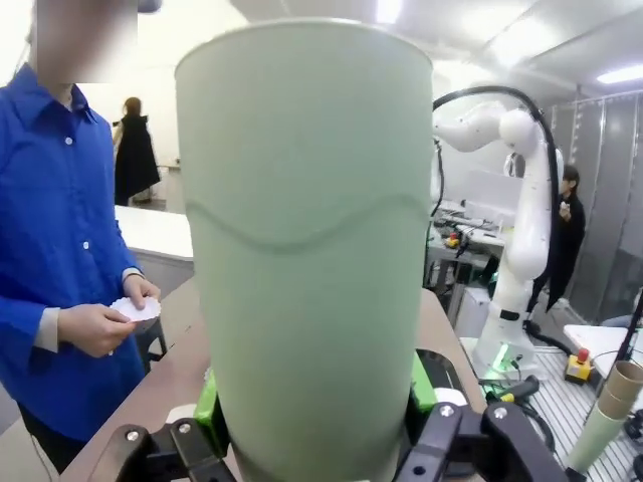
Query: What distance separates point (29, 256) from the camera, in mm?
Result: 424 mm.
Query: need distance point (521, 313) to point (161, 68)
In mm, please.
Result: 4296 mm.
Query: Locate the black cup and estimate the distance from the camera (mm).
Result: This image doesn't seem to have a black cup in it.
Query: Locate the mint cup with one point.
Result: (305, 252)
